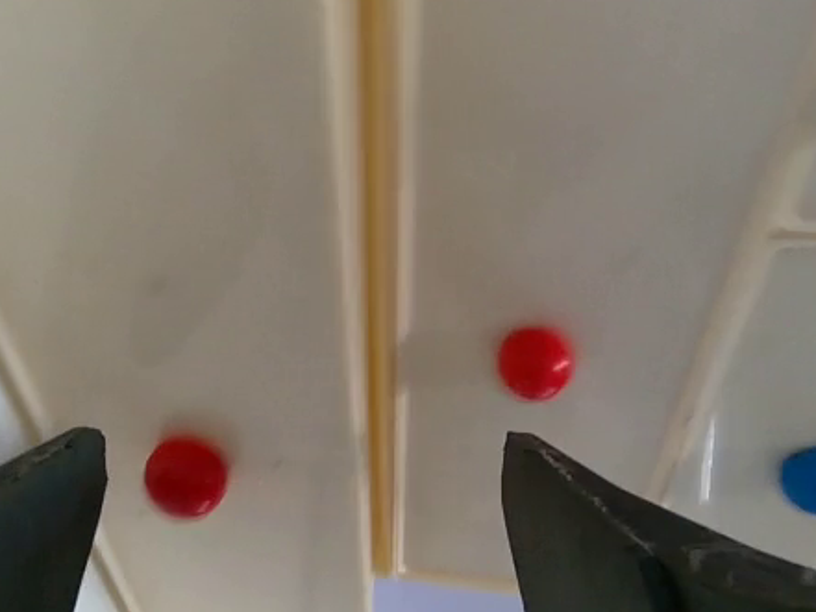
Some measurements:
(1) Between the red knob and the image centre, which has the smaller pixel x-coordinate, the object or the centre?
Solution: the object
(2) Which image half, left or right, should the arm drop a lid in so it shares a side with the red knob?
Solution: left
